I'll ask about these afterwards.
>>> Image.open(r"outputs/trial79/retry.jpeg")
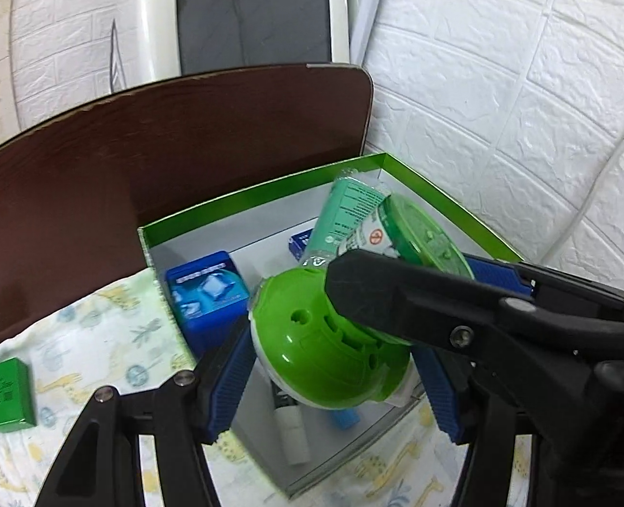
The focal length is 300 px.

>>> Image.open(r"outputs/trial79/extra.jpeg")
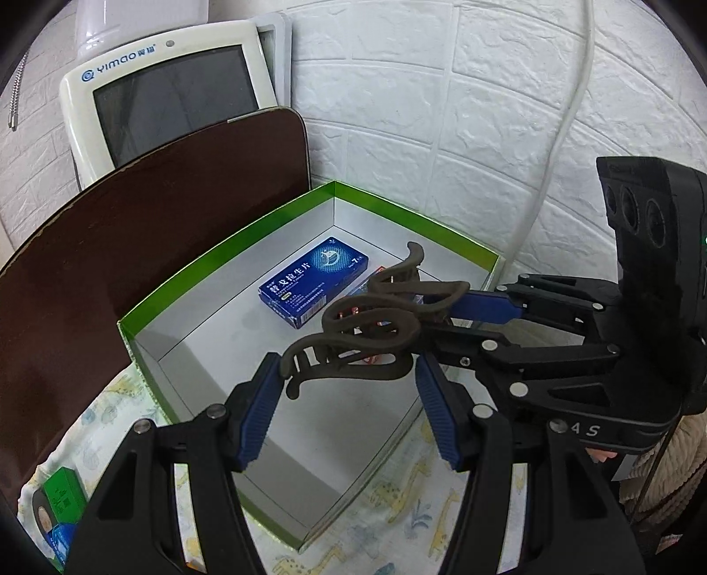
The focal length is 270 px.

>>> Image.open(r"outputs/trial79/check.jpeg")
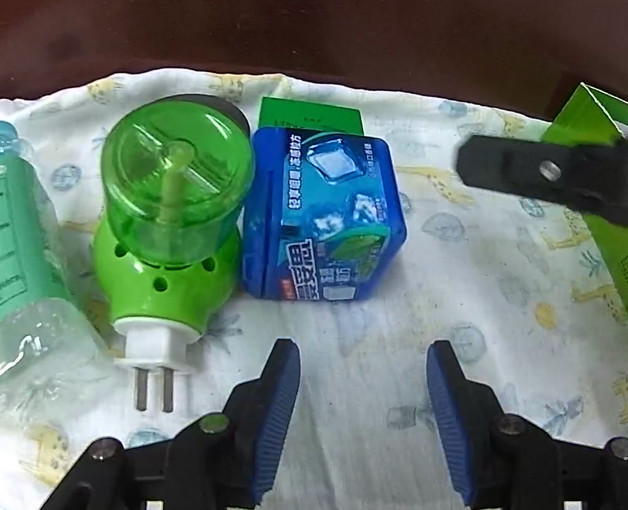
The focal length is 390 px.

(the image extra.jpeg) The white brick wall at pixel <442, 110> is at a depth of 7.3 inches.
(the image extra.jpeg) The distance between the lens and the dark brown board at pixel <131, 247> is 6.0 inches.
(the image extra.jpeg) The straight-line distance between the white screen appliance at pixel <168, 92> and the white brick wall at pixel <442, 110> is 9.6 inches.
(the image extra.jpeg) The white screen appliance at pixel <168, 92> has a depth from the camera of 5.7 inches.
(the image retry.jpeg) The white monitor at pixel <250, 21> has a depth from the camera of 7.7 inches.
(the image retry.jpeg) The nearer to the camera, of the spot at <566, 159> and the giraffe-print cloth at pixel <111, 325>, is the spot at <566, 159>.
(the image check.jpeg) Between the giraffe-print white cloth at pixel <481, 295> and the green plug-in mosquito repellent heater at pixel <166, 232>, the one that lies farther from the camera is the giraffe-print white cloth.
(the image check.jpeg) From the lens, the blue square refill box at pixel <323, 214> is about 4.9 inches away.
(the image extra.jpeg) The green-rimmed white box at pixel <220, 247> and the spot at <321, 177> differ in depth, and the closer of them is the green-rimmed white box at pixel <220, 247>.
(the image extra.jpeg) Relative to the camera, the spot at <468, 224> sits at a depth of 9.5 inches.
